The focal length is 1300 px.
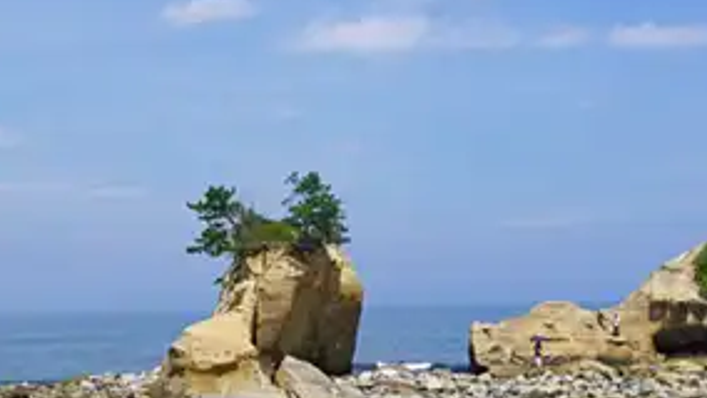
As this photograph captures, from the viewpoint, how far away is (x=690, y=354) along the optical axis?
70.4 m

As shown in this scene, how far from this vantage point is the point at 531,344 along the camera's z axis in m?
68.3

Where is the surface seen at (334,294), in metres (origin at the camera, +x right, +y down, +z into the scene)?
(-0.85, 4.32, 58.64)

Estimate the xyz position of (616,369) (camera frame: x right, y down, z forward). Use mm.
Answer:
(12281, 8019, 61836)

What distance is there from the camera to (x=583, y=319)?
2801 inches

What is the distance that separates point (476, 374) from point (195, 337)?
77.3 ft

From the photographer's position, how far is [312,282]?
182 ft

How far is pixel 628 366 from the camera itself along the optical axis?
64604 mm

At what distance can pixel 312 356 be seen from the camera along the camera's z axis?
58891 millimetres

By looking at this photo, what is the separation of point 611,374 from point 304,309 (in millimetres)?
13860

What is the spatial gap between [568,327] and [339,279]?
55.6ft

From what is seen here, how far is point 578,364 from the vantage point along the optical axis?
211ft

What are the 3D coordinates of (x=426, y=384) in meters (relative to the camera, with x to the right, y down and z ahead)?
(3.16, 8.03, 56.42)

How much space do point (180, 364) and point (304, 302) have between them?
33.9ft

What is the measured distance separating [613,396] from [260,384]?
14.1 meters

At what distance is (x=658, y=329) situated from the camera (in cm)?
7180

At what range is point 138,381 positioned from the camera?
208 feet

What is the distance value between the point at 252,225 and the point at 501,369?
1674cm
